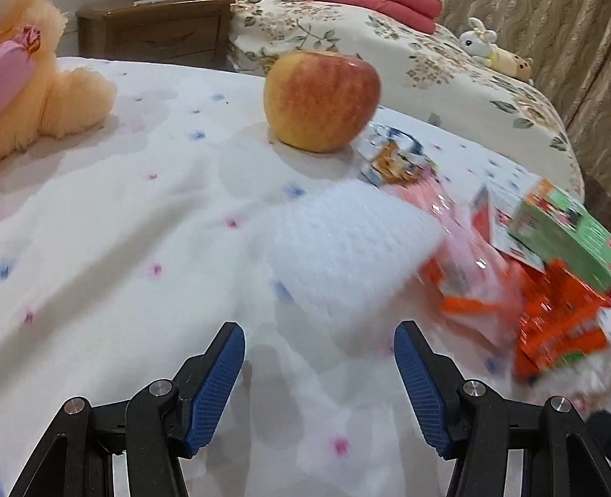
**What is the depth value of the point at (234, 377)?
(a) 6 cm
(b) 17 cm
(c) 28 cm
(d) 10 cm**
d

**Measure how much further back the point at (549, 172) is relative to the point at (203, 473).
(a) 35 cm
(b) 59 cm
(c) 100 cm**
b

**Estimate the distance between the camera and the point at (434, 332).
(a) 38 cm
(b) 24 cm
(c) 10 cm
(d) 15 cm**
d

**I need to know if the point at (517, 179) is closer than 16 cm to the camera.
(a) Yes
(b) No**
b

